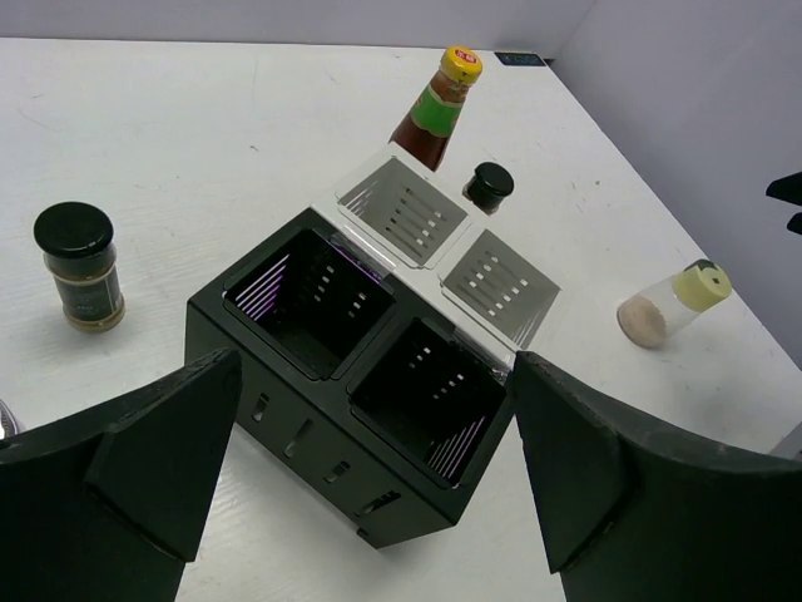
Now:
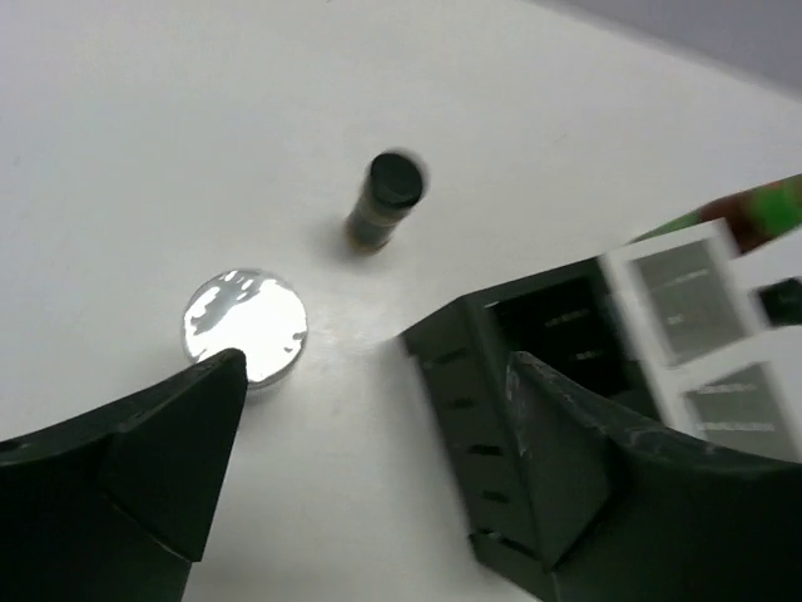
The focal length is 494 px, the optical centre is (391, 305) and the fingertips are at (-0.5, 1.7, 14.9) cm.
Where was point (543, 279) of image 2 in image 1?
[267, 246]
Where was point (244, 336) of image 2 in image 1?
out of view
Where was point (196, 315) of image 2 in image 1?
out of view
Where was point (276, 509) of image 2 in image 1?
out of view
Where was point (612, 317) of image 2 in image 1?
[350, 250]
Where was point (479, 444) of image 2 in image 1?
[298, 428]
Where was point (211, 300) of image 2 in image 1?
out of view
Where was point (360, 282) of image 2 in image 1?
[115, 359]
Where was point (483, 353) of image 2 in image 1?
[244, 346]
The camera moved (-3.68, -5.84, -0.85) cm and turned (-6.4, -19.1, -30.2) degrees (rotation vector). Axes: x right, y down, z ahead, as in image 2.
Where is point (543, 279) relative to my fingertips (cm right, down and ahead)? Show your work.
Same point in image 1: (267, 246)
Lens distortion: small
With the camera's turn undone = (267, 246) rotated by (6.4, 19.1, 30.2) degrees = (487, 180)
Disparity in y = 180 - 279 = -99 px
Pixels from centre = 180 - 305 = -125 px
Depth = (focal length × move down - pixels from centre × move ahead) / disparity = (494 × (-5.84) - (-125) × (-0.85)) / (-99) = (-2884.96 - 106.25) / (-99) = -2991.21 / (-99) = 30.2 cm
Right of the camera = (x - centre x) × depth / focal length = (543 - 391) × 30.2 / 494 = 9.3 cm
Down from the camera = (y - centre y) × depth / focal length = (279 - 305) × 30.2 / 494 = -1.6 cm
Offset = (right, down, depth) - fingertips = (9.3, -1.6, 30.2) - (-0.5, 1.7, 14.9) = (9.8, -3.3, 15.3) cm
Is that point where the fingertips would close? no
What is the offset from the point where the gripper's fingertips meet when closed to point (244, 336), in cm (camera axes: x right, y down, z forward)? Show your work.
Same point in image 1: out of view, so can't triangulate
Depth by eye ≈ 23.2 cm
Right of the camera = (x - centre x) × depth / focal length = (244 - 391) × 23.2 / 494 = -6.9 cm
Down from the camera = (y - centre y) × depth / focal length = (336 - 305) × 23.2 / 494 = 1.5 cm
Offset = (right, down, depth) - fingertips = (-6.9, 1.5, 23.2) - (-0.5, 1.7, 14.9) = (-6.4, -0.2, 8.3) cm
Is that point where the fingertips would close? no
